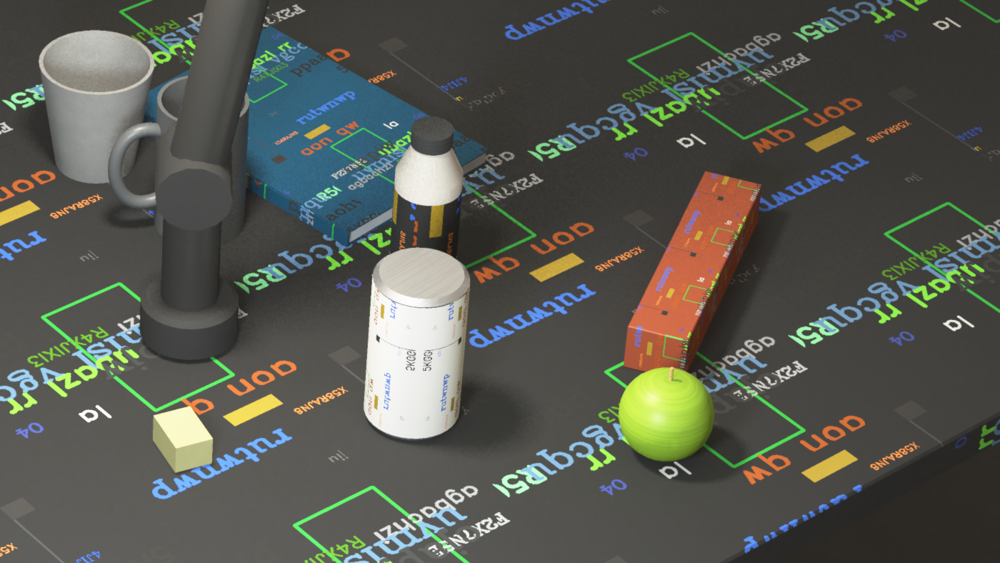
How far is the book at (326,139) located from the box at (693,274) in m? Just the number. 0.32
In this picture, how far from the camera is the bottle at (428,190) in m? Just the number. 2.96
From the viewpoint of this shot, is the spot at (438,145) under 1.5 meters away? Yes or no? no
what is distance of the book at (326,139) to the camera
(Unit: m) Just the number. 3.13
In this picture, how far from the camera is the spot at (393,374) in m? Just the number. 2.83
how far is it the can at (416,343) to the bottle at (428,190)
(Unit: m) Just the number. 0.18
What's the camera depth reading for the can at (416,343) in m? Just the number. 2.81
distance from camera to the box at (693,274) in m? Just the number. 2.98
